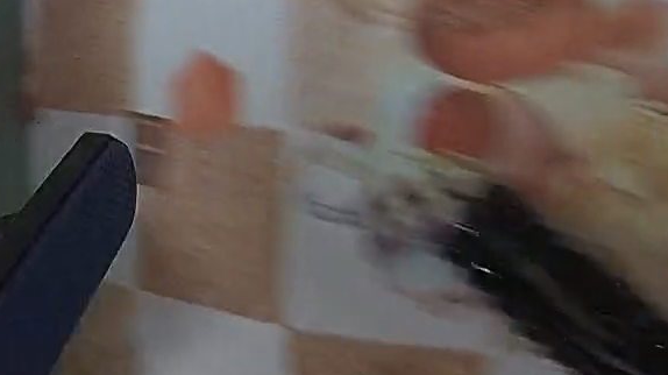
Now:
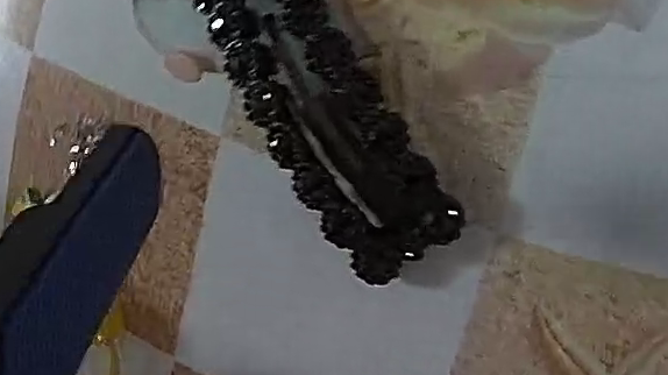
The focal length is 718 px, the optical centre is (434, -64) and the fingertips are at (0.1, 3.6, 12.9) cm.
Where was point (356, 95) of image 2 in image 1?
[599, 291]
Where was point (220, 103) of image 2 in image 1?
[480, 326]
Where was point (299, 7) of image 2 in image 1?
[531, 237]
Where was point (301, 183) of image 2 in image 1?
[576, 369]
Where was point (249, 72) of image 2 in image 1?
[507, 299]
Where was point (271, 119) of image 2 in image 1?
[537, 329]
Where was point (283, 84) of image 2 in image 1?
[540, 301]
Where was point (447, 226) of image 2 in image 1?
out of view
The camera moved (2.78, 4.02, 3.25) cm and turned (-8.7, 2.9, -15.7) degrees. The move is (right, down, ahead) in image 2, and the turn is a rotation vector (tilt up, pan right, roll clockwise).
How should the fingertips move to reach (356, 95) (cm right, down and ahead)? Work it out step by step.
In image 1: (599, 291)
Lens distortion: too large to triangulate
Depth by eye ≈ 14.1 cm
Right of the camera = (x - centre x) × depth / focal length = (356 - 434) × 14.1 / 718 = -1.5 cm
Down from the camera = (y - centre y) × depth / focal length = (95 - (-64)) × 14.1 / 718 = 3.1 cm
From the fingertips = (right, down, depth) - fingertips = (-1.5, 3.1, 14.1) - (0.1, 3.6, 12.9) = (-1.6, -0.5, 1.2) cm
Between the fingers? maybe
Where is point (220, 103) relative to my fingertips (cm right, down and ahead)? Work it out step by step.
In image 1: (480, 326)
Lens distortion: noticeable, but triangulation still works here
Without the rotation = (480, 326) rotated by (8.7, -2.9, 15.7) degrees = (356, 190)
Shift in x = 356 - 220 = 136 px
Pixels from centre = 356 - 434 = -78 px
Depth = (focal length × move right - pixels from centre × move ahead) / shift = (718 × 2.78 - (-78) × 3.25) / 136 = (1996.04 - (-253.5)) / 136 = 2249.54 / 136 = 16.5 cm
Right of the camera ≈ -5.2 cm
Down from the camera ≈ 4.0 cm
From the fingertips = (right, down, depth) - fingertips = (-5.2, 4.0, 16.5) - (0.1, 3.6, 12.9) = (-5.3, 0.4, 3.6) cm
Between the fingers? no
